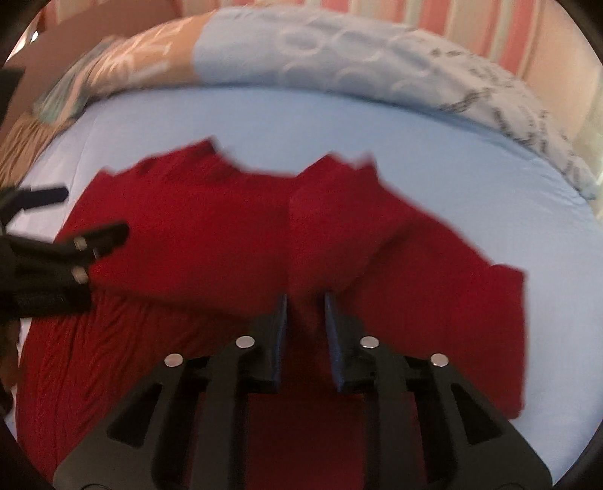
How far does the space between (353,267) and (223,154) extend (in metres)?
0.187

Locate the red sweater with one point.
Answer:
(234,241)

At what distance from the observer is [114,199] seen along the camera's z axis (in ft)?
0.656

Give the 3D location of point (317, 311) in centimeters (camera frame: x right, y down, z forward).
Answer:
(0.9, 3.9, 12.6)

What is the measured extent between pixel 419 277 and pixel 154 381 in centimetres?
15.9

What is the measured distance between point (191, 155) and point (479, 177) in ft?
1.244

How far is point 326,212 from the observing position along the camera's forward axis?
0.172 m

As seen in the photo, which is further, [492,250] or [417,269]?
[492,250]

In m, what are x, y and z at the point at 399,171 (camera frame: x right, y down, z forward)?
(0.112, -0.080, 0.243)

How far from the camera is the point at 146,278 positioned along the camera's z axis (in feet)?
0.493

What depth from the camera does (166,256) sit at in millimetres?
158

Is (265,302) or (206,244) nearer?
(265,302)

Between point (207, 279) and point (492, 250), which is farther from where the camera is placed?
point (492, 250)

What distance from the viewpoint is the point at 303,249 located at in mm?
146

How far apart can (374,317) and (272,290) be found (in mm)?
63

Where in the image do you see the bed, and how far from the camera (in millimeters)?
[470,173], 255 millimeters

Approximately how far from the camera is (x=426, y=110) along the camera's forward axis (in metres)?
0.333

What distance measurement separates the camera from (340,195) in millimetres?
194

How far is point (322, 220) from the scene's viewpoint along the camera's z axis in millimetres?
162
